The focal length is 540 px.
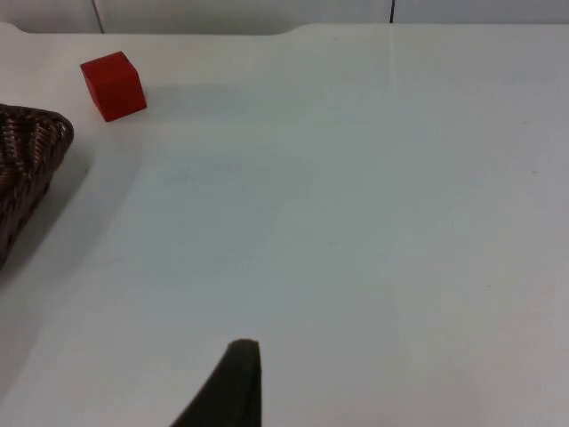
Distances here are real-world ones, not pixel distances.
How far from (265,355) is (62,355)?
0.16 m

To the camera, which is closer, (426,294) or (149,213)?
(426,294)

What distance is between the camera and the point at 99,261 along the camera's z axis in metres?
0.48

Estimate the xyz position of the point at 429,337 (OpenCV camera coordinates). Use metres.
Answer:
(0.114, 0.085, 0.424)

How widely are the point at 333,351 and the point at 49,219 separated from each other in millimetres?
297

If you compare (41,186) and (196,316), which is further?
(41,186)

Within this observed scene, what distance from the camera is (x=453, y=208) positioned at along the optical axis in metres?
0.51

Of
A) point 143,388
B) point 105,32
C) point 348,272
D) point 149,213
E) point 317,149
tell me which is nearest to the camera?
point 143,388

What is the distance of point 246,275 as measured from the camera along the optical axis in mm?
468

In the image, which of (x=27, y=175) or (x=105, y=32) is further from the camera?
(x=105, y=32)

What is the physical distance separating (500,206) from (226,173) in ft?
0.88

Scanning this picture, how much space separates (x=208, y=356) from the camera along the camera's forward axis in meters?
0.42

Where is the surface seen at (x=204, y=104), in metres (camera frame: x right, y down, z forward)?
(-0.091, -0.143, 0.625)

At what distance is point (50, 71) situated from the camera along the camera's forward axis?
67.4cm

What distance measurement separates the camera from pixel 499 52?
2.206ft

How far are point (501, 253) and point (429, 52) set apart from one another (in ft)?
1.03

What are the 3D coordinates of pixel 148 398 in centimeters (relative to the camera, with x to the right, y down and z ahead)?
(-9.9, 12.5, 40.0)

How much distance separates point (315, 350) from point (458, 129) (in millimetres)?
305

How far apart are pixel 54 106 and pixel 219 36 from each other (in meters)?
0.23

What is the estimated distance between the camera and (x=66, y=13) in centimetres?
74.3

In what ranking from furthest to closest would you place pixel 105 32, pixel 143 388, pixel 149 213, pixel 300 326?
pixel 105 32
pixel 149 213
pixel 300 326
pixel 143 388

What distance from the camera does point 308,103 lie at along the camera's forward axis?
2.036ft

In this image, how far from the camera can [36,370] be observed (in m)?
0.42
